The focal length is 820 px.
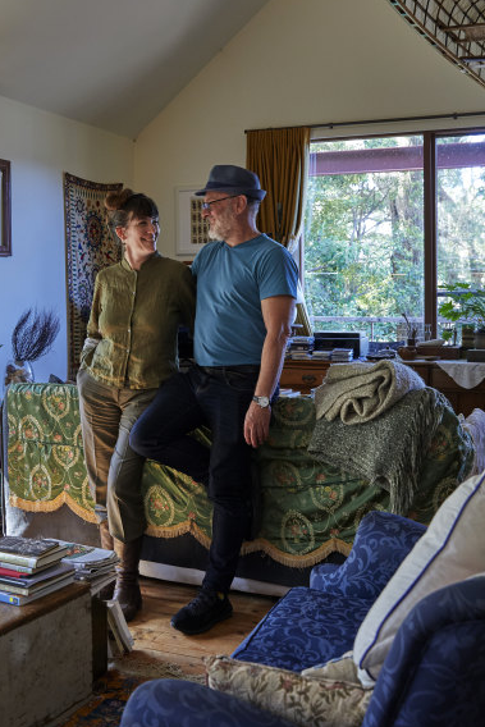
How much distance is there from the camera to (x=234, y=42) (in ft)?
23.9

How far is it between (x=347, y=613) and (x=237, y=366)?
43.1 inches

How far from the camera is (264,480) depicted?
3.11 m

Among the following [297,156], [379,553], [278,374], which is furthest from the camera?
[297,156]

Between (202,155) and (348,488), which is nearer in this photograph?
(348,488)

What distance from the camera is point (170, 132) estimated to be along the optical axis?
7.53m

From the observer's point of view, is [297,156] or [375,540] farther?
[297,156]

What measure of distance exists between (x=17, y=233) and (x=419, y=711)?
17.7ft

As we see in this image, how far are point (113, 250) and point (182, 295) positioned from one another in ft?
14.3

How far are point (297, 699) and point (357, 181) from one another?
20.3 ft

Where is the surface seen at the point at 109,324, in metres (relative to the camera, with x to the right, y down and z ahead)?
(-0.53, -0.15, 3.20)

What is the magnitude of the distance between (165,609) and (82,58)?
174 inches

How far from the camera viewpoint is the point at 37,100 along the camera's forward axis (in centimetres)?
606

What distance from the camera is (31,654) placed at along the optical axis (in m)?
2.17

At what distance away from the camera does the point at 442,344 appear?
617 centimetres

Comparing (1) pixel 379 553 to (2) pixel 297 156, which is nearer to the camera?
(1) pixel 379 553

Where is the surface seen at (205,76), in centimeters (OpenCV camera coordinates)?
(-34, -266, 740)

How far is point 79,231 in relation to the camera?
684 cm

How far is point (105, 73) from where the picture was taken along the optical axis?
20.9ft

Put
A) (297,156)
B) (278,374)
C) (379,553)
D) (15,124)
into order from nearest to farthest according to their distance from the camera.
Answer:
(379,553) → (278,374) → (15,124) → (297,156)

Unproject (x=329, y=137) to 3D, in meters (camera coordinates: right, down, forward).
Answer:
(0.76, -1.97, 7.04)

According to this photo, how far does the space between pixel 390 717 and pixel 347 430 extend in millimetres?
1747

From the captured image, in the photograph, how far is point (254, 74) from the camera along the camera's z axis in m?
7.21
